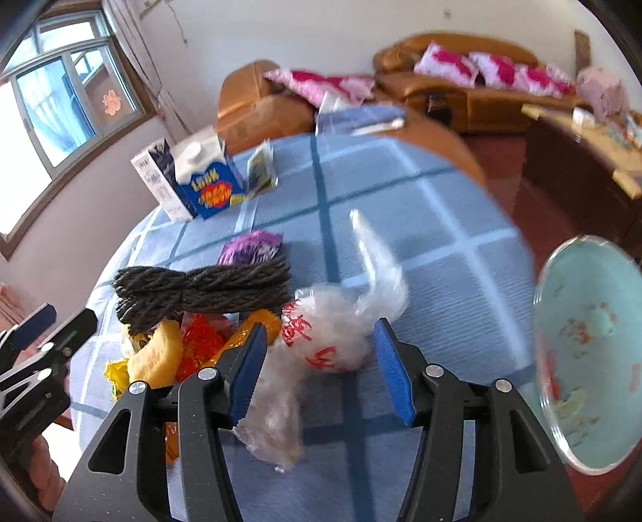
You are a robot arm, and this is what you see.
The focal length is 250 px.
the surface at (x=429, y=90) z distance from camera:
119.7 cm
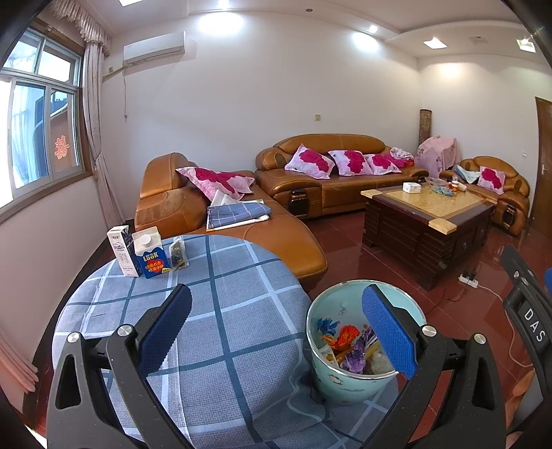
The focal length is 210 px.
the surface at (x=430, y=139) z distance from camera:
295.9 cm
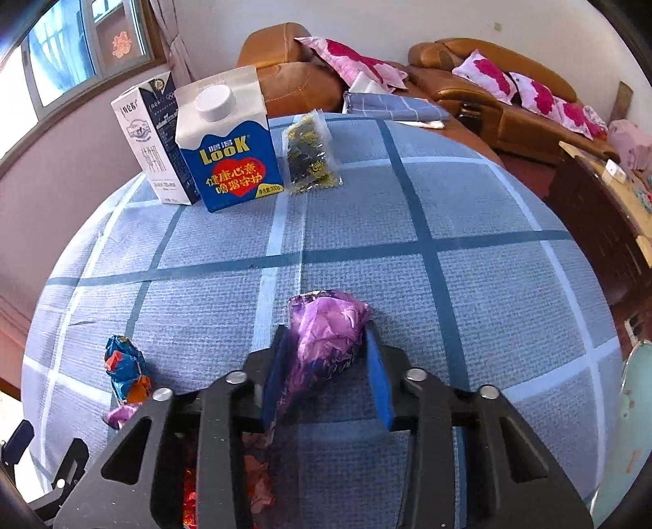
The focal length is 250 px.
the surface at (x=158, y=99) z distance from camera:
13.5 cm
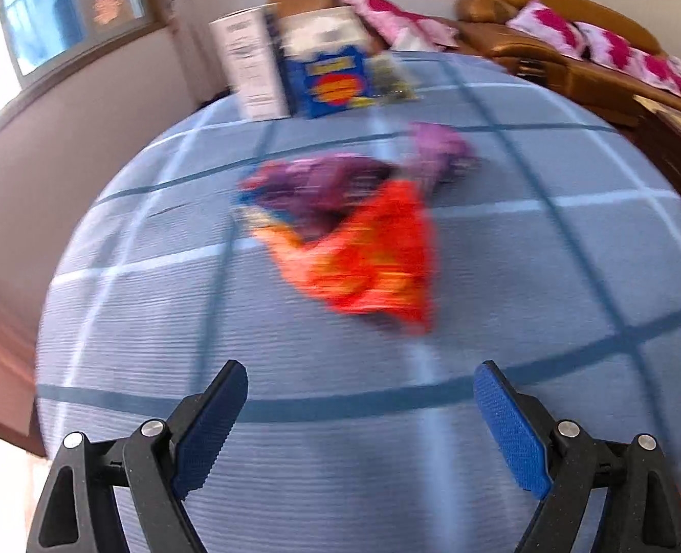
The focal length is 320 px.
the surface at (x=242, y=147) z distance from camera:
27.7 cm
